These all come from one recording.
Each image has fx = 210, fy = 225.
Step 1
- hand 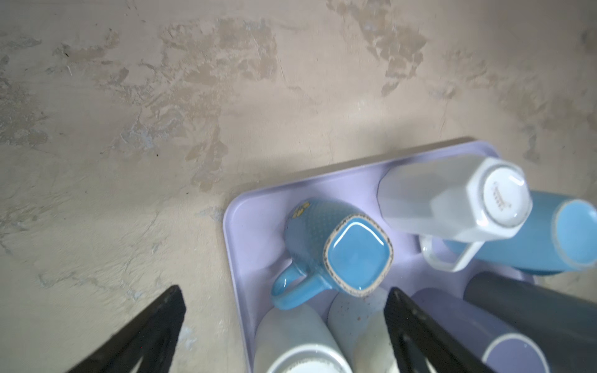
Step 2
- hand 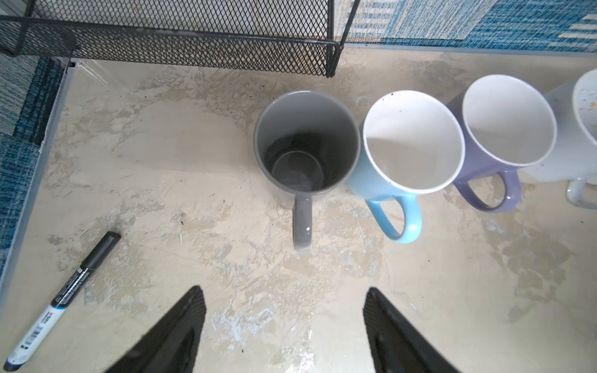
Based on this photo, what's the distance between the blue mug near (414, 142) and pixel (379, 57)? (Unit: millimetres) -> Approximately 168 millimetres.
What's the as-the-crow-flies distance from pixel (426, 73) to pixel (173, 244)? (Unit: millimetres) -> Looks like 406 millimetres.
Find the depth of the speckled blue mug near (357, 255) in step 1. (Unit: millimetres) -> 152 millimetres from the camera.
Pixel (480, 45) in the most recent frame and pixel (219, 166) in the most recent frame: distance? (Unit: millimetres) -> About 449 millimetres, straight-line.
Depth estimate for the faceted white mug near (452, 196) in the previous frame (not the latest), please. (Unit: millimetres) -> The camera is 173 millimetres from the faceted white mug near (452, 196) in the previous frame (not the latest).
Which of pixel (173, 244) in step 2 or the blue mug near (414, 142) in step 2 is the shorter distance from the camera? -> The blue mug near (414, 142) in step 2 is nearer the lens.
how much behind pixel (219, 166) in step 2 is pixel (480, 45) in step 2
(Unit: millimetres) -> About 69 millimetres.
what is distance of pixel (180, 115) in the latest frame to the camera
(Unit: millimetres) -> Close to 285 millimetres.
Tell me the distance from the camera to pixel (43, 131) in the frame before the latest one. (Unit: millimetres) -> It's roughly 228 millimetres from the lens.
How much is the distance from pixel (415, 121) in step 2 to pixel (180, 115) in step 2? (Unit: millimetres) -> I get 282 millimetres.
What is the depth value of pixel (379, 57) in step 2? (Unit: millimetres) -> The camera is 310 millimetres from pixel (379, 57) in step 2.
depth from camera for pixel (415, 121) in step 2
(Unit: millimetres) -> The depth is 197 millimetres.
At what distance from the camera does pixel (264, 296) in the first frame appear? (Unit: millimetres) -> Roughly 236 millimetres.
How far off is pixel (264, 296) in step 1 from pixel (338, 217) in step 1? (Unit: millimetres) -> My estimate is 139 millimetres.
